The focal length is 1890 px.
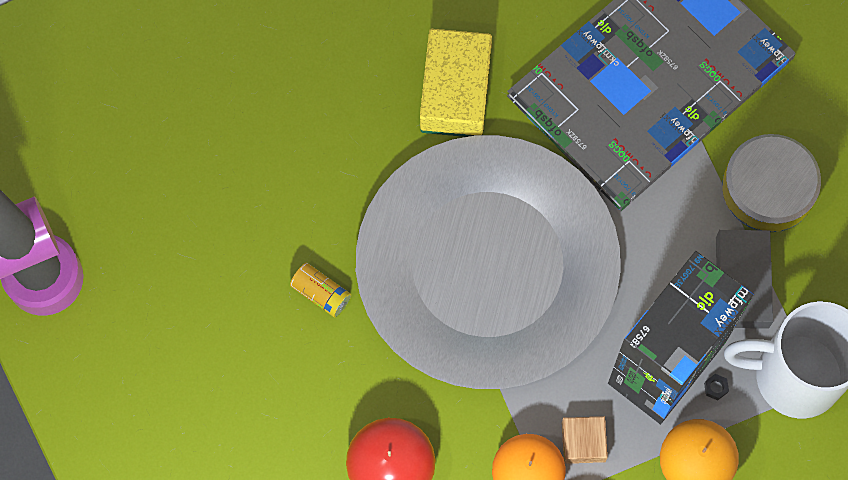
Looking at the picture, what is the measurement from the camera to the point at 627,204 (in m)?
1.717

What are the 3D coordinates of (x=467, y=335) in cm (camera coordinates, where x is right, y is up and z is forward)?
(3.9, -8.5, 168.4)

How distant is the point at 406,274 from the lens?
66.92 inches

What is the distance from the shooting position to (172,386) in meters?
1.679

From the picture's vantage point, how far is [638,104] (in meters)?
1.737

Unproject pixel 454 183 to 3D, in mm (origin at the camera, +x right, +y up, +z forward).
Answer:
(28, 52, 1722)

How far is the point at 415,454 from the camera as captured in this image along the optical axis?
1.592m

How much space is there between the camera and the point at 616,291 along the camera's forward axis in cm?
168.2

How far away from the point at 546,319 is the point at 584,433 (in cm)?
11.3

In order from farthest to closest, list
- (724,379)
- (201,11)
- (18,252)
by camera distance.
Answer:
(201,11) → (724,379) → (18,252)

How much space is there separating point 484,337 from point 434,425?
9.1 centimetres

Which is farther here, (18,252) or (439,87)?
(439,87)

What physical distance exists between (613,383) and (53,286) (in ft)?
1.649

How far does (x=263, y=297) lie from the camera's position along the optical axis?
170.3 centimetres

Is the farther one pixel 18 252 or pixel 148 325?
pixel 148 325

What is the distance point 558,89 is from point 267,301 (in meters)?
0.332

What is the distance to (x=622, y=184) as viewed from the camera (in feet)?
5.626
